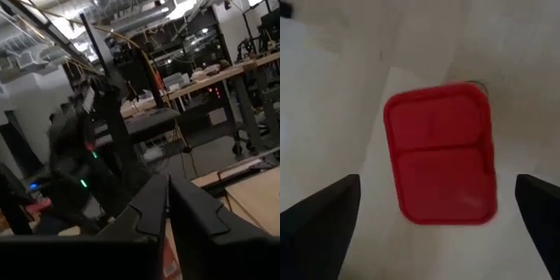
Q1. Next, the distance between the red tin at 442,154 and point 443,228. (in millimetres) Leave out the unit.
A1. 127

Q2. What's the 3D distance point 448,18 to point 545,124 in millimetres? Leave out the unit.
A2. 102

Q3. Of point 545,124 and the red tin at 442,154, which one is farther from the camera?
A3. point 545,124

